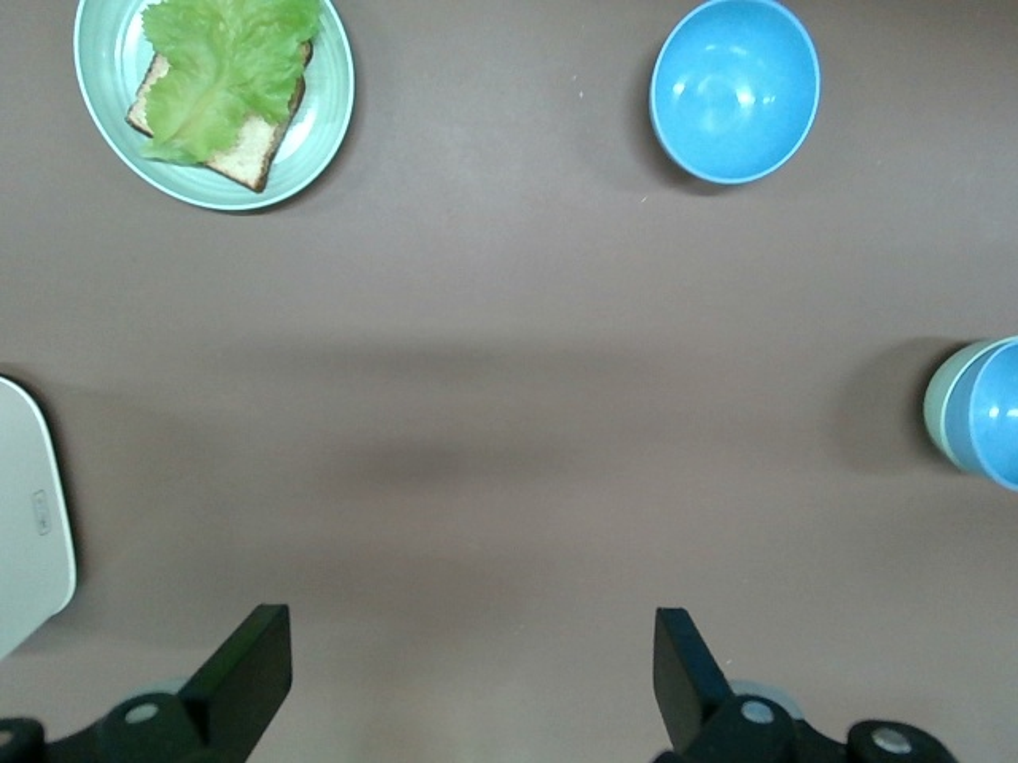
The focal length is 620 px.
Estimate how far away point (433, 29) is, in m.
0.478
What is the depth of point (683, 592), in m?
0.631
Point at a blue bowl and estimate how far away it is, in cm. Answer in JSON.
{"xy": [737, 72], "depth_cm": 50.0}
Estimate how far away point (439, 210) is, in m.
0.513
